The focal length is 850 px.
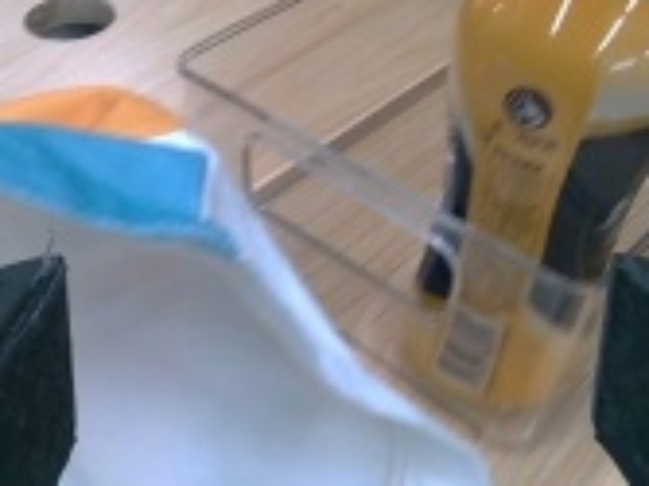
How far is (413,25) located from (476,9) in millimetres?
237

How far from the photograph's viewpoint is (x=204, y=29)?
453mm

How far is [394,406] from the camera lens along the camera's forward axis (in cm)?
21.8

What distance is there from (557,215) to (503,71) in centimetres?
4.1

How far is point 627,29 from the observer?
0.614 feet

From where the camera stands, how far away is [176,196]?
8.21 inches

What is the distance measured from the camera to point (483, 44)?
20.1cm

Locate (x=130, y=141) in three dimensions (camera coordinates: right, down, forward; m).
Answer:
(-0.050, -0.026, 0.213)

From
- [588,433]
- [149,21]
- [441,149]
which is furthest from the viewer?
[149,21]

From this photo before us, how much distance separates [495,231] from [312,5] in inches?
5.79

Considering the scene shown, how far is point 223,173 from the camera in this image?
0.233 meters

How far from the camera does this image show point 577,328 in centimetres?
23.0

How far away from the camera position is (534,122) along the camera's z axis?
0.201 m

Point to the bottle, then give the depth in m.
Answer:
[561,106], 0.196 m

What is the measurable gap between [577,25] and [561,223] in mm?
52

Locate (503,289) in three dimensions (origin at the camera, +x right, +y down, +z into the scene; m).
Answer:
(0.047, 0.012, 0.229)

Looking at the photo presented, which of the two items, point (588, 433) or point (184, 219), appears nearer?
point (184, 219)

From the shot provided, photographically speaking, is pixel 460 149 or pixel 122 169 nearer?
pixel 122 169
